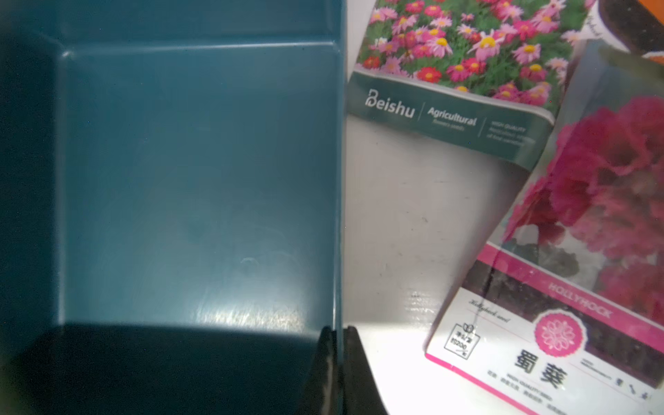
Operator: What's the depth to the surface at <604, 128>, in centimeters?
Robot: 11.2cm
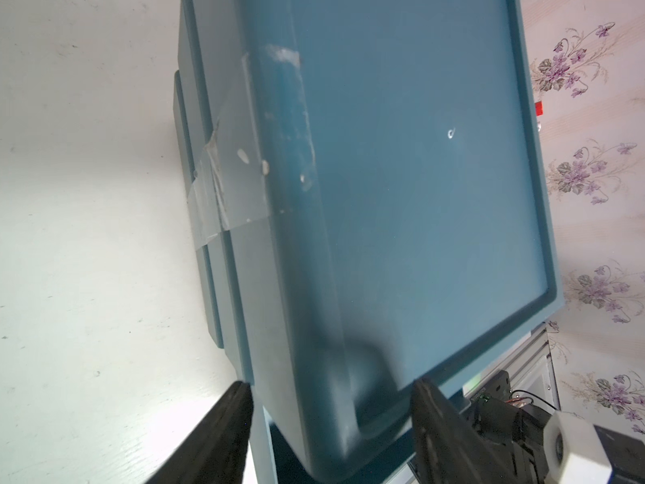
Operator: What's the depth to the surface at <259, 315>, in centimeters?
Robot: 10.4cm
